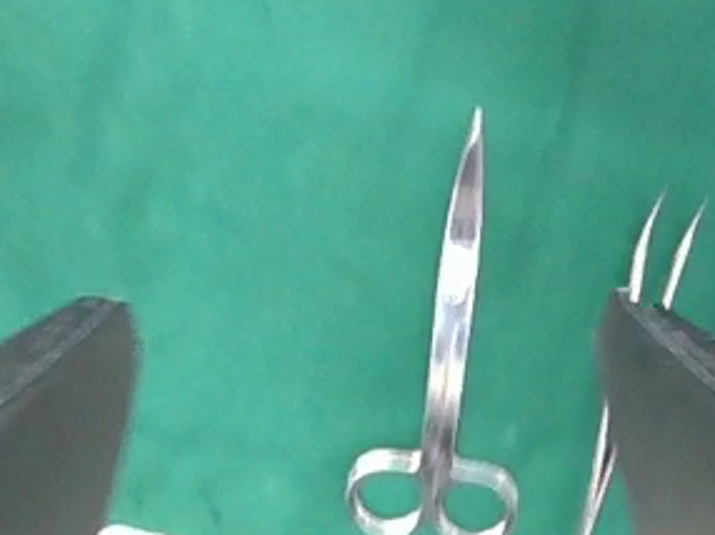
Operator: How much distance separates the camera from the surface at 191,333?
Robot: The estimated depth of the surface at 191,333 from the camera is 302 mm.
Operator: Which of the surface at 506,211 or the surface at 238,448 is the shorter distance from the camera?
Robot: In this photo, of the surface at 506,211 and the surface at 238,448, the one closer to the camera is the surface at 506,211.
Operator: How far is the surface at 448,431 from me, looking through this camera?
Robot: The estimated depth of the surface at 448,431 from the camera is 298 mm.
